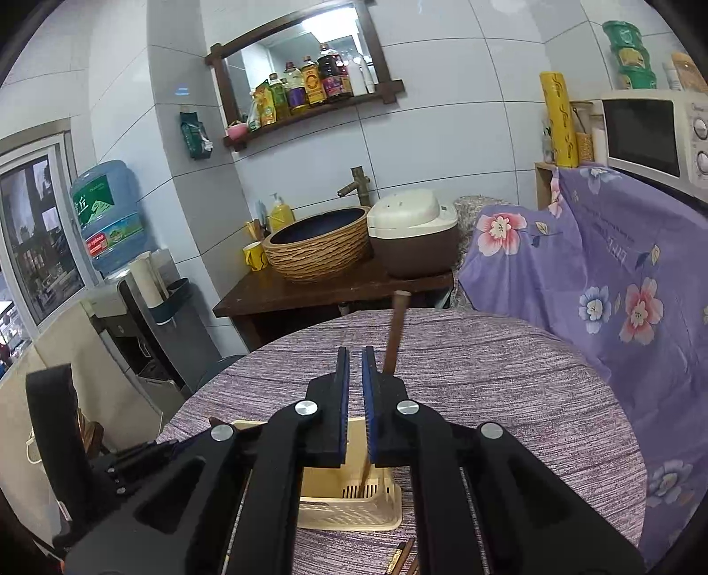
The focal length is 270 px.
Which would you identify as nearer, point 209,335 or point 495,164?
point 495,164

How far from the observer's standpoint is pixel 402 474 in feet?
0.873

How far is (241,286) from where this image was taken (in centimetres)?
98.2

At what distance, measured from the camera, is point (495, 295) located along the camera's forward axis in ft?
1.997

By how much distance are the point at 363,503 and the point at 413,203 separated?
0.625 meters

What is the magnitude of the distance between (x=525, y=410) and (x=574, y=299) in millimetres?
515

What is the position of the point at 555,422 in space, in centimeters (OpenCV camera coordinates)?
(25.8, 17.6, 24.4)

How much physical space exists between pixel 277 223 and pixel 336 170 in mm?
324

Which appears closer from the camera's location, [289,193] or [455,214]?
[455,214]

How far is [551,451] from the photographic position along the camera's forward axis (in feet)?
0.702

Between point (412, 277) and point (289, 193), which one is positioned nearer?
point (412, 277)

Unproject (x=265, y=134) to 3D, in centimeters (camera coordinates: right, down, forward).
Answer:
(-37.6, -64.2, 98.1)

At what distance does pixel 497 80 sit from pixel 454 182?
496 mm

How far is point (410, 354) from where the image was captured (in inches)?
17.69

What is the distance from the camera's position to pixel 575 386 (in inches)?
10.66

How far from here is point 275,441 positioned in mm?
65

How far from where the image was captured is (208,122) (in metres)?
0.872

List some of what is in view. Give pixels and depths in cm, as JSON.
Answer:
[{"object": "holder", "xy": [354, 508], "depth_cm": 14.7}, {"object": "brown chopstick", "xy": [395, 327], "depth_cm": 12.8}]
